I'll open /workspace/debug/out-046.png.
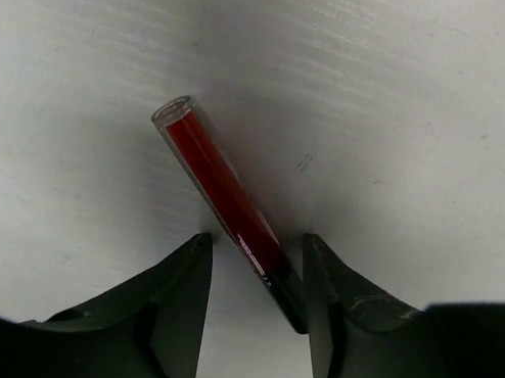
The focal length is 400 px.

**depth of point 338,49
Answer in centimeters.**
11.0 cm

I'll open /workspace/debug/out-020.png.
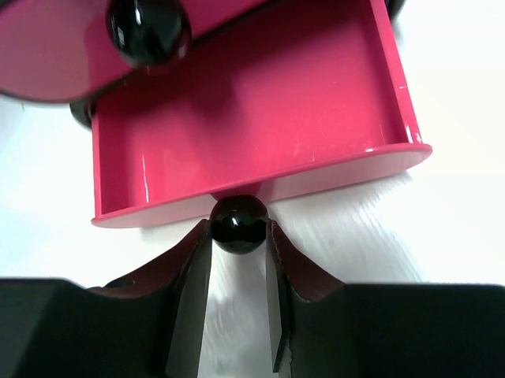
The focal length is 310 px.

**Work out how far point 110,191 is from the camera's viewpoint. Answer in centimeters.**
18.5 cm

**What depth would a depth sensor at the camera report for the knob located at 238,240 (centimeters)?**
14.2 cm

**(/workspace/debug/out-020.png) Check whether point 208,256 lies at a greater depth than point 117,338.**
Yes

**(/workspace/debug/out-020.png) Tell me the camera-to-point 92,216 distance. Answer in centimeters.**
24.0 cm

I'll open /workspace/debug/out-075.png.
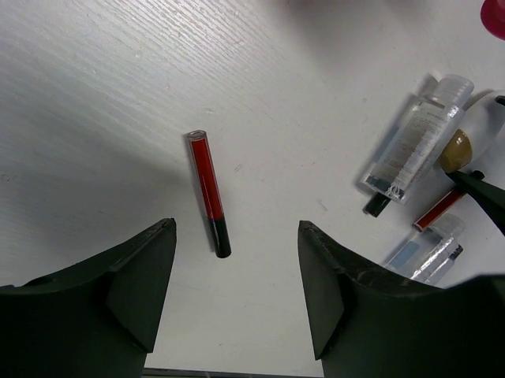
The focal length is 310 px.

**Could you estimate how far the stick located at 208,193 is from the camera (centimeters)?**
22.1 cm

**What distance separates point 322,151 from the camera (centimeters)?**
26.0 cm

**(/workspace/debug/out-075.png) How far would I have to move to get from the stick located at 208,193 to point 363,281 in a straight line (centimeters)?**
15.7 cm

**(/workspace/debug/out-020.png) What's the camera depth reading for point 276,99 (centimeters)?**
17.8 cm

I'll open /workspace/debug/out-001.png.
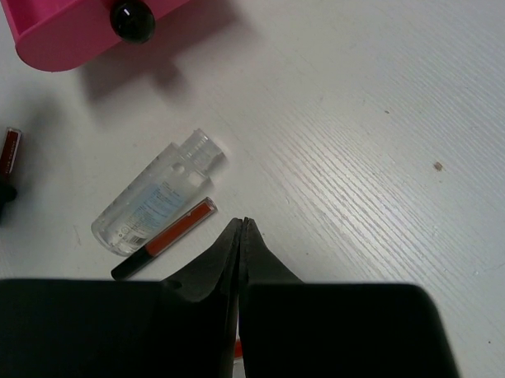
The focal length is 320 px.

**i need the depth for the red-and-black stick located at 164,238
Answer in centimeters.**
26.5 cm

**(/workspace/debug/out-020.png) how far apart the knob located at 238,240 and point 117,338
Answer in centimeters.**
9.3 cm

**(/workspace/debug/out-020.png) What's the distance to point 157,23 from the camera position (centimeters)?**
10.6 cm

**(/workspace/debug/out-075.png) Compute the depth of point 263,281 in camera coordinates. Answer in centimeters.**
29.8 cm

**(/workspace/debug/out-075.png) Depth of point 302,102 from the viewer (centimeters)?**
23.2 cm

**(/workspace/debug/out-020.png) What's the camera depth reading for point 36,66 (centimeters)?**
14.0 cm

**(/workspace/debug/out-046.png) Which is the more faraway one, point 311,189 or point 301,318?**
Point 301,318

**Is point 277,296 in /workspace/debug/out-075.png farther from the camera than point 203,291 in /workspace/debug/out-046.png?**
Yes

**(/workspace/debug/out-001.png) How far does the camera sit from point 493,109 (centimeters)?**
22.8 cm

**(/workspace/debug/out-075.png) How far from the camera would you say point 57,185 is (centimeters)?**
18.4 cm

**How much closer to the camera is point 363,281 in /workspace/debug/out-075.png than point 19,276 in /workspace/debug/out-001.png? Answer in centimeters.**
23.2 cm

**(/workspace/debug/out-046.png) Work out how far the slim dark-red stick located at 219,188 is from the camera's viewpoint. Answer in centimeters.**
12.7 cm

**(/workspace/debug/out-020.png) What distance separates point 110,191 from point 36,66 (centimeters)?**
7.4 cm

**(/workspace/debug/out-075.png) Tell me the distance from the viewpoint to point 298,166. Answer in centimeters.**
25.6 cm

